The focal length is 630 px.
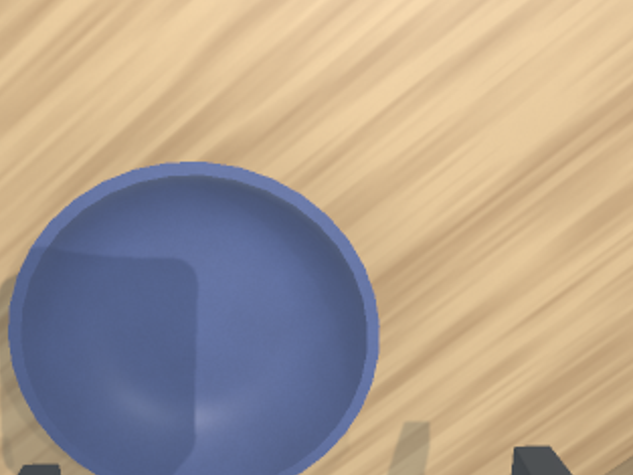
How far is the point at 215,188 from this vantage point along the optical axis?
15.0 cm

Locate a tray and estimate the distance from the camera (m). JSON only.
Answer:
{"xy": [342, 57], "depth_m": 0.158}

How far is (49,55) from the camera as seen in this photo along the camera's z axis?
0.15m

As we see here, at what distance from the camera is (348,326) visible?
161mm

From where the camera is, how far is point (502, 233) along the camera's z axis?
17.4 centimetres

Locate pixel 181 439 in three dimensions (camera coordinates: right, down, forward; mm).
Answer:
(-37, 56, 170)

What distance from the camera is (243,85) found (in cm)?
15.7

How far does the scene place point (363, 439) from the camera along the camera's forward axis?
187 mm

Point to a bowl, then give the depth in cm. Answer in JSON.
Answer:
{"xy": [193, 332], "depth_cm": 16.8}

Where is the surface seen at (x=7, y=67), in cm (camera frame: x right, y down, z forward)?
(-7.6, -4.2, 15.0)

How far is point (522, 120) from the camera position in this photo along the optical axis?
16.7 centimetres

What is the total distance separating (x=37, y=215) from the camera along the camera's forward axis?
160 mm
